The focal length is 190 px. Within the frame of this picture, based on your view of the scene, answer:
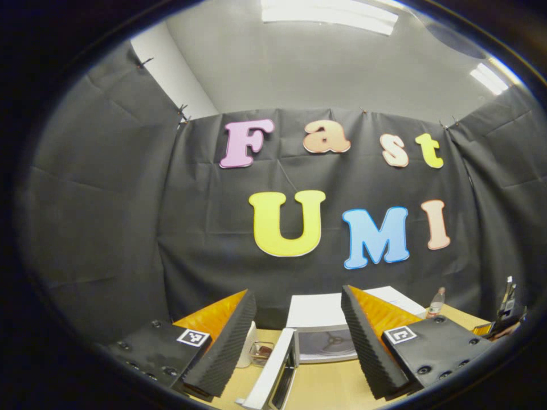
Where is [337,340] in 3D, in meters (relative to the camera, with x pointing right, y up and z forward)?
(0.225, -0.603, 0.487)

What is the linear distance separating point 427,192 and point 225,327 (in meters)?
1.147

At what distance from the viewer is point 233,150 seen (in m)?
0.955

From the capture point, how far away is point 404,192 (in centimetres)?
79.3

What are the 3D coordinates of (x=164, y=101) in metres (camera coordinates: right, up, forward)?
(-0.719, 0.740, 0.817)

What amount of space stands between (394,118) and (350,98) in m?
1.362

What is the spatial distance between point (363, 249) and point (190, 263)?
32.83 inches

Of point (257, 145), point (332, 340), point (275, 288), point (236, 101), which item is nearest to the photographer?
point (332, 340)

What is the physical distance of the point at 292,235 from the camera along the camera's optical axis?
2.617ft

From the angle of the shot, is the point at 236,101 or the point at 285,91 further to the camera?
the point at 236,101

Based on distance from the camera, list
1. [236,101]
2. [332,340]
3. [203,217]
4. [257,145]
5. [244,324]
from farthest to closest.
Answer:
[236,101]
[257,145]
[203,217]
[332,340]
[244,324]

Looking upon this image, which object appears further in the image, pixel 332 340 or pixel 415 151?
pixel 415 151

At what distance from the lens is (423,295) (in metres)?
0.611

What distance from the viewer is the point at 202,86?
188.6 centimetres

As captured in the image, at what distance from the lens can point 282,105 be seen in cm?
227.9

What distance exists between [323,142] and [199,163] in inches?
27.54

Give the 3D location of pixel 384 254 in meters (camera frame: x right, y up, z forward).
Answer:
(0.532, -0.275, 0.731)

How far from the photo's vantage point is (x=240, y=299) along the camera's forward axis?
12.8 cm

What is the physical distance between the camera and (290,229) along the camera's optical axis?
2.646 feet

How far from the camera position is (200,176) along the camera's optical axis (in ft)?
3.008

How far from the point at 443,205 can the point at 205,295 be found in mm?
1403

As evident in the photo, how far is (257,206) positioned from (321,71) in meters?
2.027

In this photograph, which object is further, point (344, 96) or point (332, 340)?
point (344, 96)
